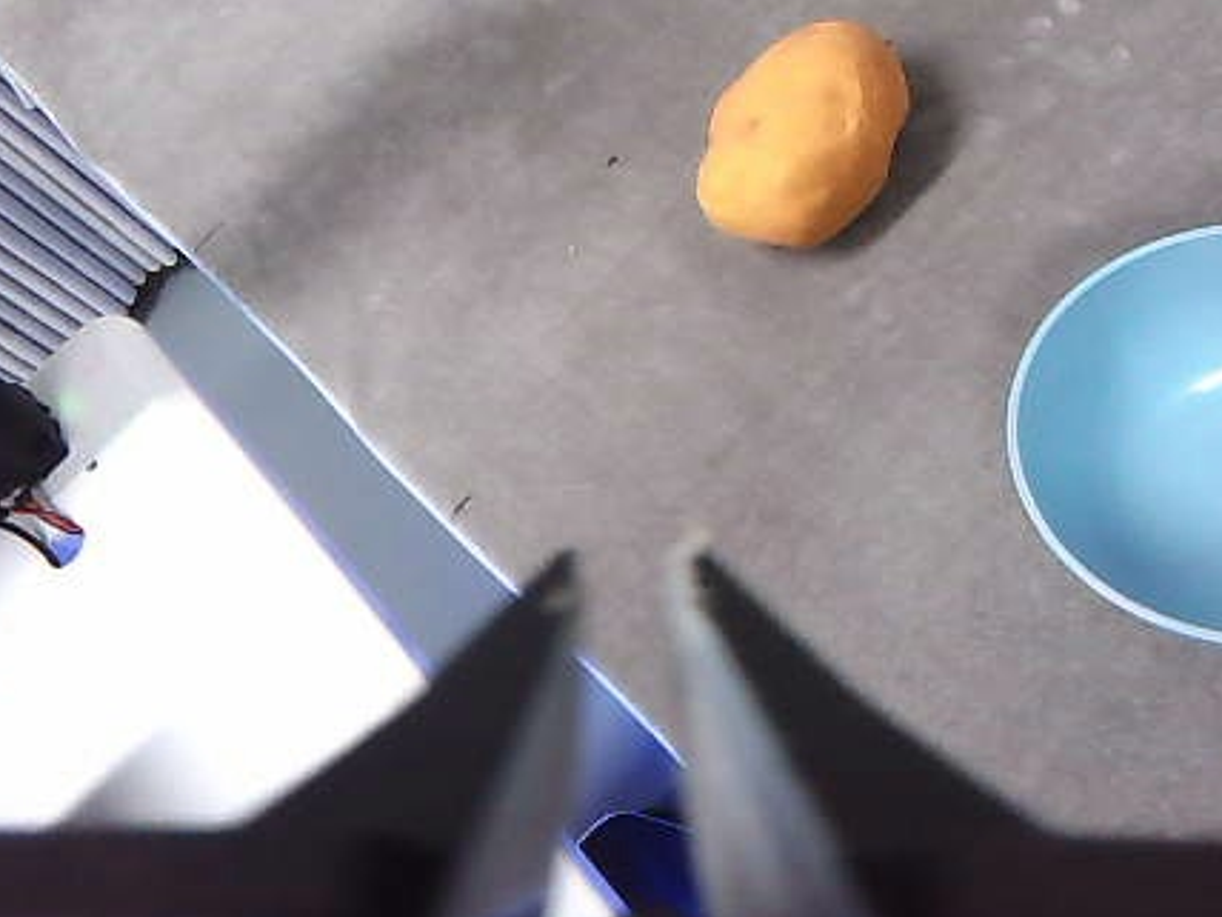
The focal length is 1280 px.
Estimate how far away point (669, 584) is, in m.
0.442
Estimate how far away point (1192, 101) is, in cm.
45.1
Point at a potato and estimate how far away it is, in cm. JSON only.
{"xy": [809, 121], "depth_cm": 44.5}
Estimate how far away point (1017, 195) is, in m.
0.461
